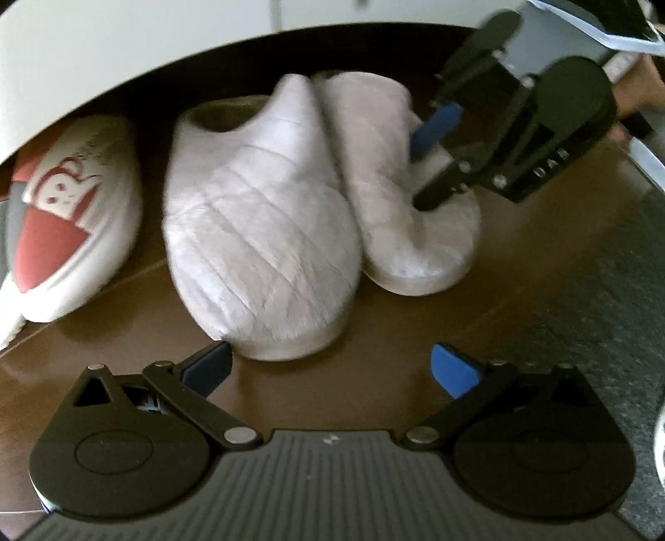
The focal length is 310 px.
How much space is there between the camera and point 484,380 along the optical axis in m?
0.083

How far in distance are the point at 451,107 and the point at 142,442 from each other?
23.7cm

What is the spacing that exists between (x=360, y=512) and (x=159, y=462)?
0.131 feet

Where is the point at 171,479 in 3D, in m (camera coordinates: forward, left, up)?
(0.043, 0.031, -0.038)

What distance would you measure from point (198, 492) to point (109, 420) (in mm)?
33

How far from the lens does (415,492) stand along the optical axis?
45 millimetres

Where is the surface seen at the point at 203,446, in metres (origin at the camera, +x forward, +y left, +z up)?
(0.055, 0.028, -0.036)

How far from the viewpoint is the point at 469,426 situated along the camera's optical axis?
0.216ft

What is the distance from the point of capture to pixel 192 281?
0.149m

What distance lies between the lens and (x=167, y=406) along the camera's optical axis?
0.244 feet

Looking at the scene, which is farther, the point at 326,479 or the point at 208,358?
the point at 208,358

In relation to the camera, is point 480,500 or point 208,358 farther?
point 208,358

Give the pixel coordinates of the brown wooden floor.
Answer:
(520, 300)

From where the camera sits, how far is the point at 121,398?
0.216ft

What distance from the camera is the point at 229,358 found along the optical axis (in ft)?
0.434

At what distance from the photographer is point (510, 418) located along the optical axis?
0.060 m

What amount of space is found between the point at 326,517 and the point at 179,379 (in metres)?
0.073

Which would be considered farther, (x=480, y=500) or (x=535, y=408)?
(x=535, y=408)
